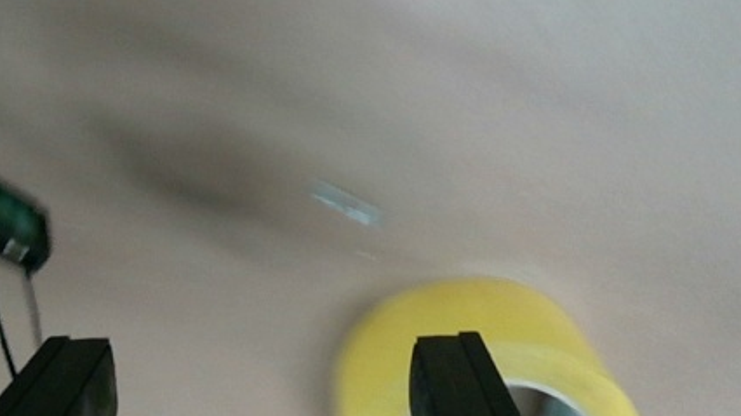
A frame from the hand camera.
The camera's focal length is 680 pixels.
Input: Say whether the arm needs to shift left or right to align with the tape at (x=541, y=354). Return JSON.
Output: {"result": "right"}
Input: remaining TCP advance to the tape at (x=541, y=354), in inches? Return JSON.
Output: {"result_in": 2.8}
